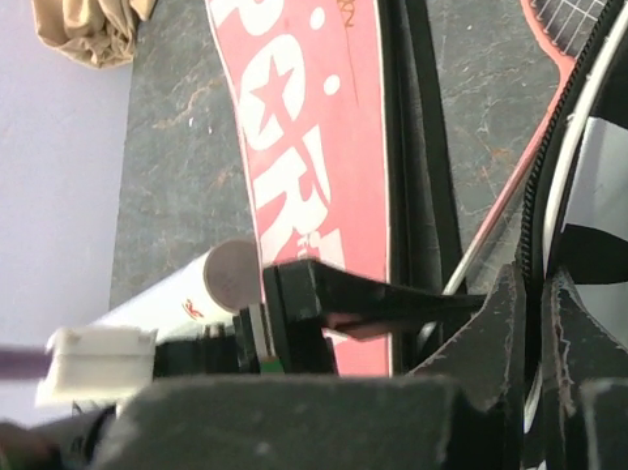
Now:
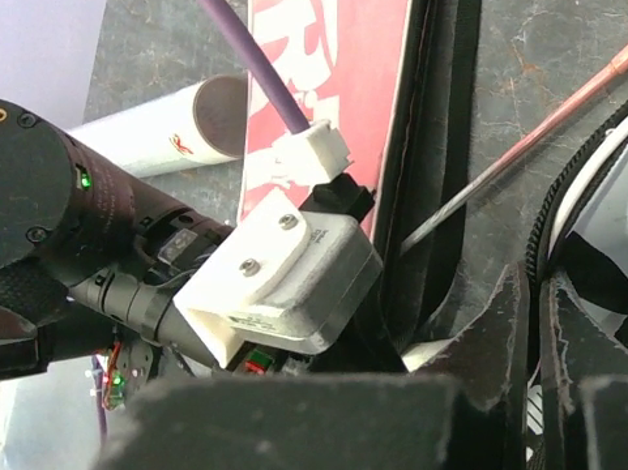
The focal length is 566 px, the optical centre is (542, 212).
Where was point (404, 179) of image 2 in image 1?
[407, 285]
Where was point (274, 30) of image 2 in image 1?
[272, 189]
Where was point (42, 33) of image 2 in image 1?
[65, 250]
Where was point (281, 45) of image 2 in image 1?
[280, 200]
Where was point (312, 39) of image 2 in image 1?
[307, 186]
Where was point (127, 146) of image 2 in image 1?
[148, 328]
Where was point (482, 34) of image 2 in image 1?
[449, 136]
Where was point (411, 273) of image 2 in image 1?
hidden
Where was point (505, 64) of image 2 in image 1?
[475, 155]
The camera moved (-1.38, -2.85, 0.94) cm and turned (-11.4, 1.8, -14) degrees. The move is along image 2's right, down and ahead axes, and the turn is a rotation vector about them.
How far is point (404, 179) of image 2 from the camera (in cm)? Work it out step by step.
Match in image 1: (407, 285)
Lens distortion: small
With the camera's turn undone = (407, 285) rotated by (11.4, -1.8, 14) degrees = (388, 136)
Shift in y = 136 - 179 = -43 px
Pixels from centre = 136 - 212 = -76 px
Depth = (focal length * move down - pixels from centre * move ahead) / shift = (566 * (-2.85) - (-76) * 0.94) / (-43) = (-1613.1 - (-71.44)) / (-43) = -1541.66 / (-43) = 35.9 cm
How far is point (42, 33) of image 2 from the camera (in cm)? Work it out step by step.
Match in image 1: (65, 250)
Lens distortion: too large to triangulate
Estimated depth: about 70.5 cm
